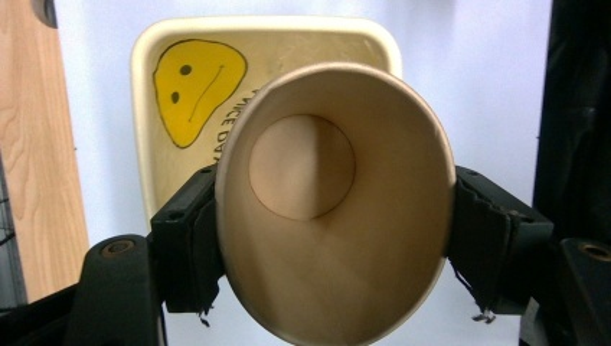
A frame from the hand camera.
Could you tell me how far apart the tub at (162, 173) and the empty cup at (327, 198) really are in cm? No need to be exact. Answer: 11 centimeters
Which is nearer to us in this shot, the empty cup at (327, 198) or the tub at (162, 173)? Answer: the empty cup
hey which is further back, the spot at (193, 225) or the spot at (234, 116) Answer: the spot at (234, 116)
